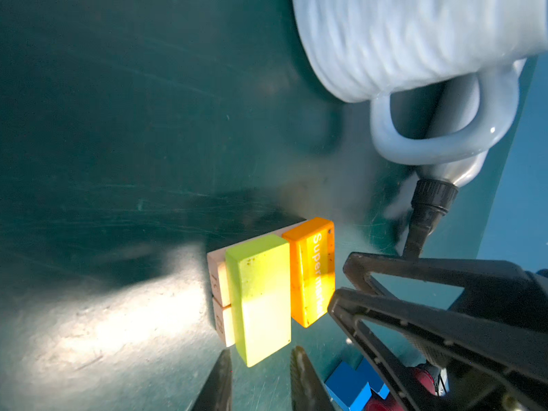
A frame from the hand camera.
1. Please report the left/right offset of the orange bar at (311, 241) from the gripper.
1: left: 0.03 m 2: right: 0.03 m
2: right: 0.03 m
2. Please report the left/right offset of the mug from the gripper.
1: right: 0.05 m 2: left: 0.05 m
1: right: 0.05 m
3. Starting from the current fingertip position, how should the arm move in the gripper frame to reach the yellow-green bar at (259, 259)?
1: right: 0.00 m; down: 0.03 m; forward: 0.03 m 2: right: 0.00 m; up: 0.03 m; forward: 0.03 m
2: right: 0.00 m; up: 0.03 m; forward: 0.03 m
4. would 0.09 m of forward travel leave the gripper short of the mug
1: No 2: Yes
1: No
5. In the wrist camera image, does the gripper need to move up or down to point straight at the orange bar at (311, 241)?
1: down 2: up
2: up
